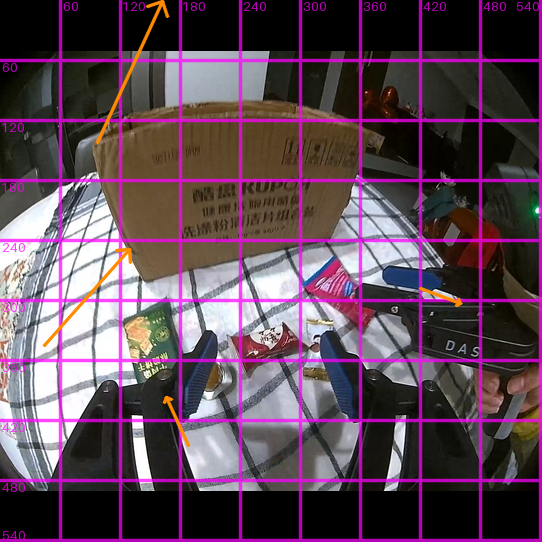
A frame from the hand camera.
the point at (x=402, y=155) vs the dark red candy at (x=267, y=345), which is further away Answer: The point at (x=402, y=155) is farther.
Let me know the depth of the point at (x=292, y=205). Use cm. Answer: Estimated at 18.8 centimeters.
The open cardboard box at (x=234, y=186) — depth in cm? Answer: The depth is 14.8 centimeters.
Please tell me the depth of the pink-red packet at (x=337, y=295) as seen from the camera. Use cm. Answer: It's 19.4 centimeters away.
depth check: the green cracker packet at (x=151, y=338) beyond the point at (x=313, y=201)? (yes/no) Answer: no
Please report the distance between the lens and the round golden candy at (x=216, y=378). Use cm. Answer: Close to 14.5 centimeters.
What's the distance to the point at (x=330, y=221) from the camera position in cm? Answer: Looks like 23.2 centimeters.
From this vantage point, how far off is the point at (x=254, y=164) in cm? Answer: The depth is 13.9 centimeters.
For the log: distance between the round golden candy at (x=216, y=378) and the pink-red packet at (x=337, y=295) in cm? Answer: About 13.1 centimeters.
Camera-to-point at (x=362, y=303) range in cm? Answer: The point at (x=362, y=303) sits about 14.7 centimeters away.
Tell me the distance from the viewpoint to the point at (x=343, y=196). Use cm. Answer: Depth: 20.1 centimeters.
